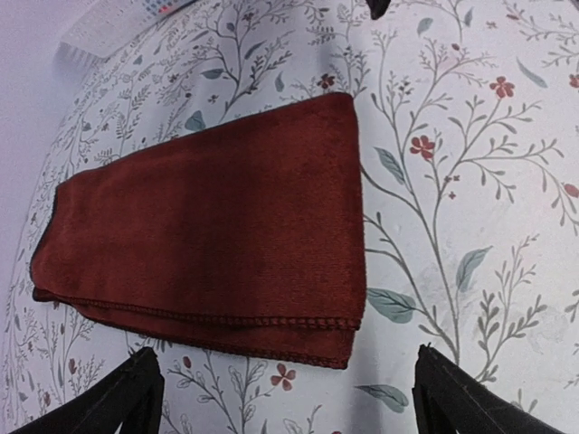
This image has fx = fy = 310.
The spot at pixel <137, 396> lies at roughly 2.9 inches from the camera.
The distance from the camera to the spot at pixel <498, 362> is 4.2 inches.
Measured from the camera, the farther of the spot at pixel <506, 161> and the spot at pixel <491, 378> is the spot at pixel <506, 161>.
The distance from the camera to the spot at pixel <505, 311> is 4.5 inches.
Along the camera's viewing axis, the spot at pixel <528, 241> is 4.7 inches out.
